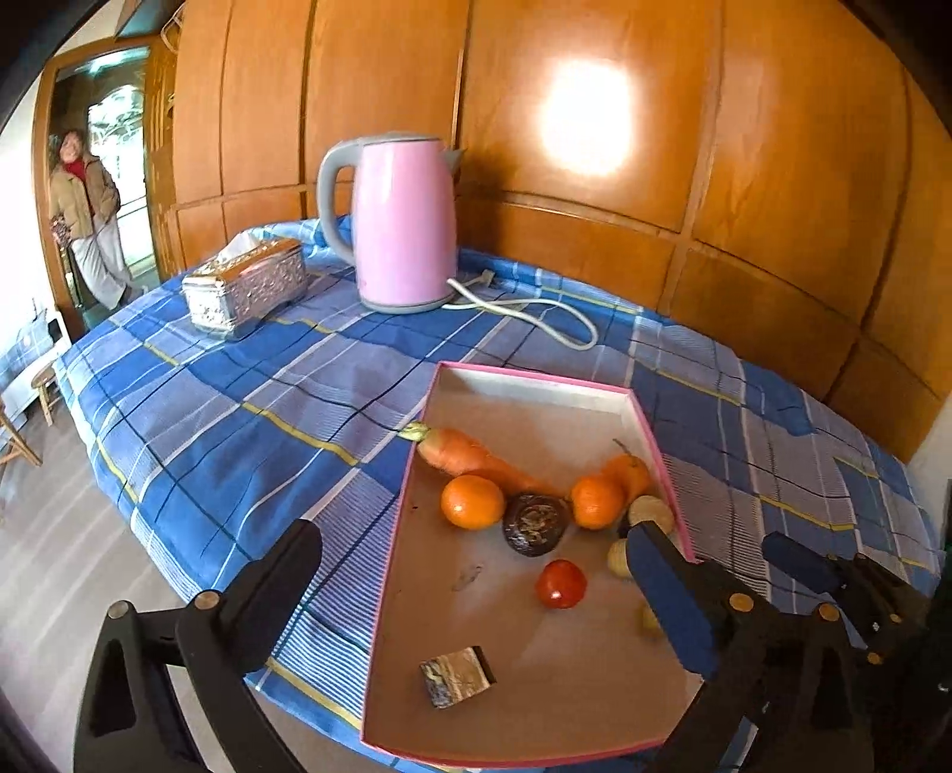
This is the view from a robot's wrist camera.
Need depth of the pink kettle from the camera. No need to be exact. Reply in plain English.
It's about 393 millimeters away.

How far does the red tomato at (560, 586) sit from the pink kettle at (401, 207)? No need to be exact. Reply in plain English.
Just about 430 millimeters.

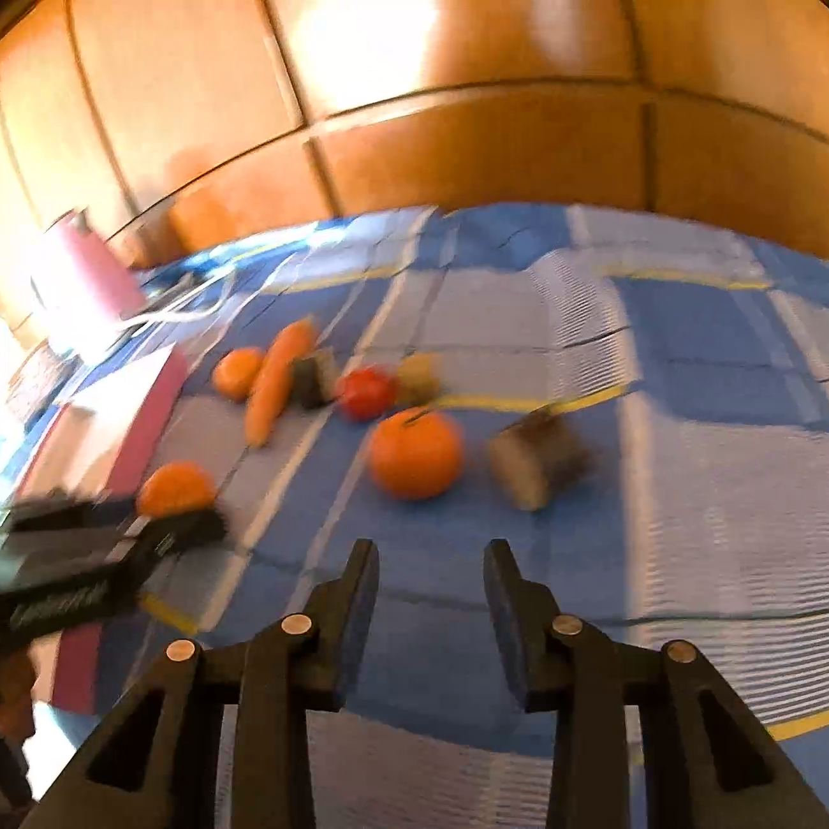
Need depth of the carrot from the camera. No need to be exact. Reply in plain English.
It's about 227 millimeters away.

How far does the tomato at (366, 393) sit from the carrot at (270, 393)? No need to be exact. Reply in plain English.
Just about 69 millimeters.

